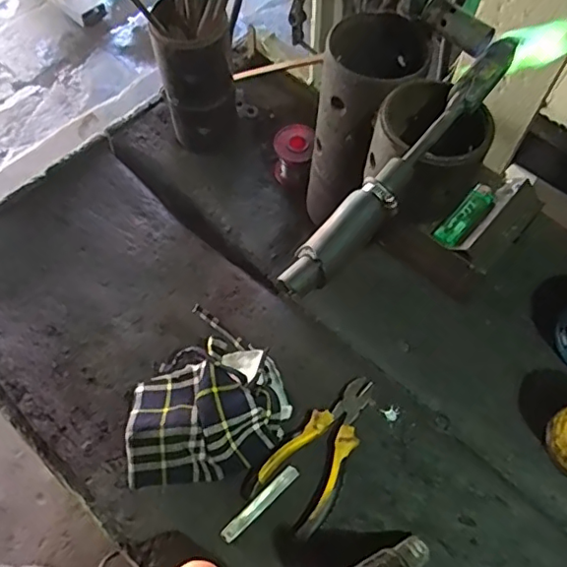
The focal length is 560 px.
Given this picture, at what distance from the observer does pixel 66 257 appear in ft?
2.129

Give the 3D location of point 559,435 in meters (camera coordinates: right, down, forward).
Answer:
(0.257, 0.142, 0.521)

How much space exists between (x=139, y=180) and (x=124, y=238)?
87 millimetres

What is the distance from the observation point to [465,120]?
1.413ft

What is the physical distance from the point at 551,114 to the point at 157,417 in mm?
928

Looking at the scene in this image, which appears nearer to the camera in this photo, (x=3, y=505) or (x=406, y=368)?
(x=406, y=368)

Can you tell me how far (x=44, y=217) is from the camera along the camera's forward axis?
0.671 meters

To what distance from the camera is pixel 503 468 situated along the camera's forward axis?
0.533 m

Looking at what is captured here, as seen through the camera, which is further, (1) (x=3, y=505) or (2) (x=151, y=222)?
(1) (x=3, y=505)

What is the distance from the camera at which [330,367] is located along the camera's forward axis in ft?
1.899

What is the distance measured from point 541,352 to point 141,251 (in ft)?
1.498

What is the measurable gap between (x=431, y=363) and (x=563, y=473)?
0.157m

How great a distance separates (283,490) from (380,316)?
0.207 meters

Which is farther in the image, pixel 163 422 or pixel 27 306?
pixel 27 306

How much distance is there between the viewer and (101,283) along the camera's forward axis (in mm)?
628

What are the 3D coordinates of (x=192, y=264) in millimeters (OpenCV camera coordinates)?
(-104, -22, 641)

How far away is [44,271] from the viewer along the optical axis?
2.109ft

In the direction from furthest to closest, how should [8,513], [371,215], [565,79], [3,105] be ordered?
[3,105] → [8,513] → [565,79] → [371,215]

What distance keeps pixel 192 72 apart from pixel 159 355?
30.2 centimetres

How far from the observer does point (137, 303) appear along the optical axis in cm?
62.0

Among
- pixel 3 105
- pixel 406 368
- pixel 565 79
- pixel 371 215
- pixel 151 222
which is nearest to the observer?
pixel 371 215

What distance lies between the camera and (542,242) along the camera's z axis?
64.2 cm

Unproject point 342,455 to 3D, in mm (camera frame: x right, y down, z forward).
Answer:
(54, 160, 521)
